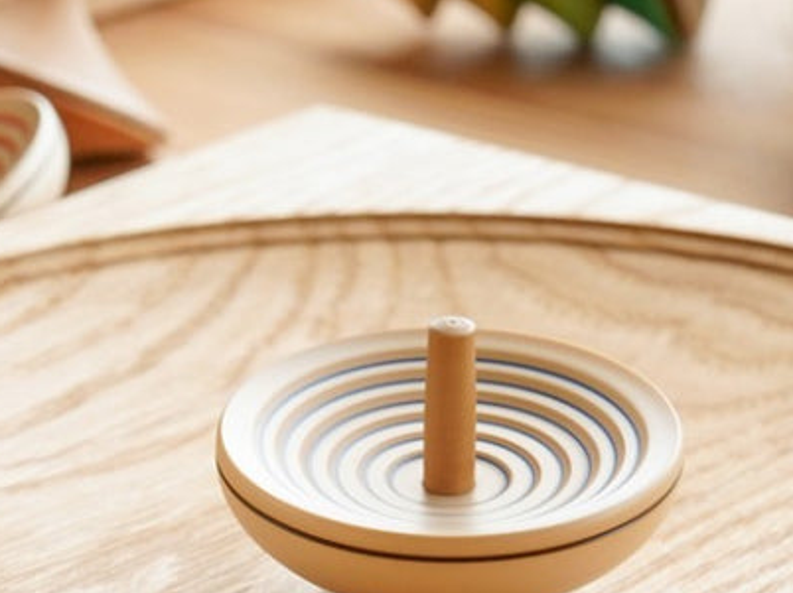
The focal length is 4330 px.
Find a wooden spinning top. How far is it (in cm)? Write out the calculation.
Pixel: (446, 467)
Opposite edges: (219, 467), (677, 467)
Span in the image = 677 - 219 = 458 px
Physical span ≈ 5.7 cm
Distance = focal length · physical span / span in the image = 4330 · 5.7 / 458 = 53.9 cm
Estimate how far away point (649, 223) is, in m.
0.640
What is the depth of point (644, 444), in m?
0.540
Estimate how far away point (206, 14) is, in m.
0.805
